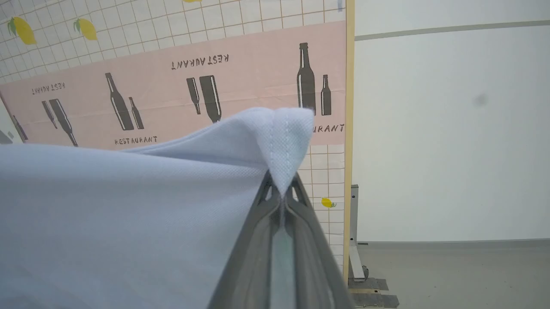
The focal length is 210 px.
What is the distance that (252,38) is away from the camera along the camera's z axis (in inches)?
21.43

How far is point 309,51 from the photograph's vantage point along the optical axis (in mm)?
534

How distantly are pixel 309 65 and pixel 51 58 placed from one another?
832 millimetres

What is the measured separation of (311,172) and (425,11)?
599mm

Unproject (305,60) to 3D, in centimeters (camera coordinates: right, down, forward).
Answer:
(7.9, -23.8, 54.5)

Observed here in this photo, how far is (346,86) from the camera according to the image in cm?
55.0

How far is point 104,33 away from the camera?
1.960 ft

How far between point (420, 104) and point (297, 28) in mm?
506

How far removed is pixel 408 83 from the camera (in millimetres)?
701

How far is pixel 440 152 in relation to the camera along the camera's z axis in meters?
0.763

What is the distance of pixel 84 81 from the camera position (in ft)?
2.193

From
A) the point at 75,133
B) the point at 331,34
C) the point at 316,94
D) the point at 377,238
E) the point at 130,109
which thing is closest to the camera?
the point at 331,34

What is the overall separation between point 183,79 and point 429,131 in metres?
0.836

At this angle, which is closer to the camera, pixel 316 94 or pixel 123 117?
pixel 316 94

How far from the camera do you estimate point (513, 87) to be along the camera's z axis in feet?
2.128

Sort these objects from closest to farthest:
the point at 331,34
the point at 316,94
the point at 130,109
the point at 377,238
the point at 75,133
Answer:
the point at 331,34
the point at 316,94
the point at 130,109
the point at 75,133
the point at 377,238

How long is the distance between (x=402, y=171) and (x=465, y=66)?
0.401 m

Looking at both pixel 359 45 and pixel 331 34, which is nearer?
pixel 331 34

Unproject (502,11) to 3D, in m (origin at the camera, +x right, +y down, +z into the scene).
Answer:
(0.676, -0.424, 0.587)

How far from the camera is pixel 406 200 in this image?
85.2 cm

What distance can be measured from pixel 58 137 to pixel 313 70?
0.970 meters

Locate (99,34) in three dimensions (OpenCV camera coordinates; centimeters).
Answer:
(-51.9, -34.9, 60.2)

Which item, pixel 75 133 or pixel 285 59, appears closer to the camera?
pixel 285 59
